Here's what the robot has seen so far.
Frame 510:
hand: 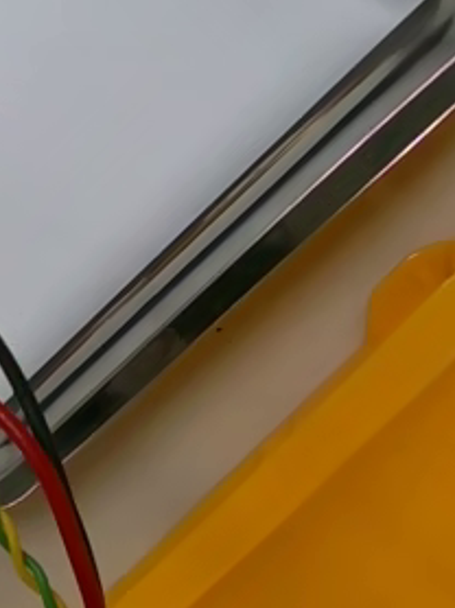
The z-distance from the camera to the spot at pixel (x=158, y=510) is 30.2 centimeters.
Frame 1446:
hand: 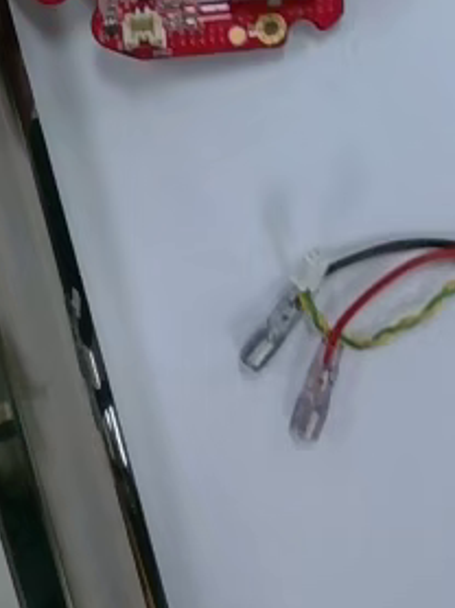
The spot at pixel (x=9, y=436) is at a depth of 17.0 centimeters.
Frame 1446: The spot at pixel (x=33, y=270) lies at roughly 18.7 centimeters from the camera.
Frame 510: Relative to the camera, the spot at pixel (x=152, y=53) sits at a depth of 27.1 centimeters.
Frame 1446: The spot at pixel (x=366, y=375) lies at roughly 19.4 centimeters from the camera.
